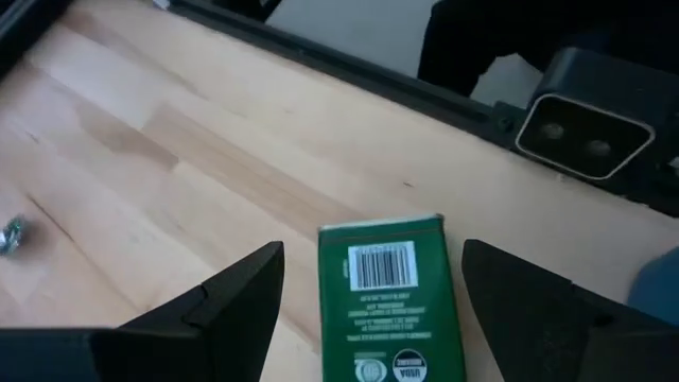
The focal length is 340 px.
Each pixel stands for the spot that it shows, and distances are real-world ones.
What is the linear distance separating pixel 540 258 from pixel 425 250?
0.062 meters

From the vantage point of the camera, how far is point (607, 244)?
15.8cm

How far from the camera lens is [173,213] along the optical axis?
0.218 metres

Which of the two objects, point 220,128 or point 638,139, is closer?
point 638,139

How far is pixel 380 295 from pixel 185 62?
23.1 cm

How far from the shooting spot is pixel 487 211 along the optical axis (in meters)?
0.175

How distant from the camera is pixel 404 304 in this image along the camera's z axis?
5.53 inches

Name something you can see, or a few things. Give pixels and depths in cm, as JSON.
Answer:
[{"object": "green spice tin", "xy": [390, 297], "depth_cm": 14.2}]

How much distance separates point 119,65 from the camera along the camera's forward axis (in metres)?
0.279

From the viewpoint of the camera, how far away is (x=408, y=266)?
0.475 ft

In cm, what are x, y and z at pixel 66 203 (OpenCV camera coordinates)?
(-19.7, 0.6, 24.2)

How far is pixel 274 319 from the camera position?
96 mm

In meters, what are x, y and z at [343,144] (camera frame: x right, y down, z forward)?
(0.000, -0.030, 0.207)

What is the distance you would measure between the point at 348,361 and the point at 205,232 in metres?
0.119

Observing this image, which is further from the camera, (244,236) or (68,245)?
(68,245)

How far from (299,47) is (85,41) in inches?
8.21

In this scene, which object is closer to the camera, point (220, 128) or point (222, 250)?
point (222, 250)

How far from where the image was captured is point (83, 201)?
0.784 feet
